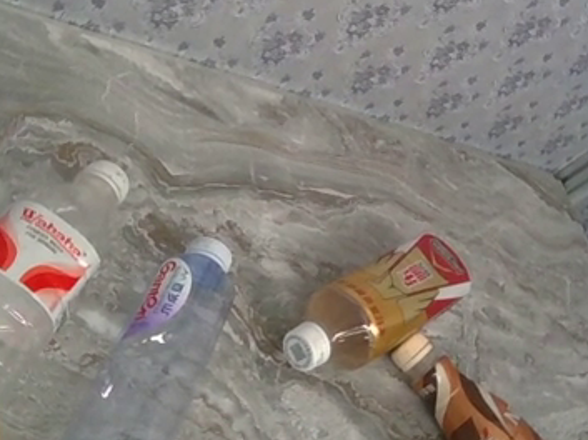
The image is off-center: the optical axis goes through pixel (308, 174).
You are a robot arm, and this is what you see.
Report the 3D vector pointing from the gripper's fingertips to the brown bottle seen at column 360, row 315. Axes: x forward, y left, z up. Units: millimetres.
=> (370, -36, -65)
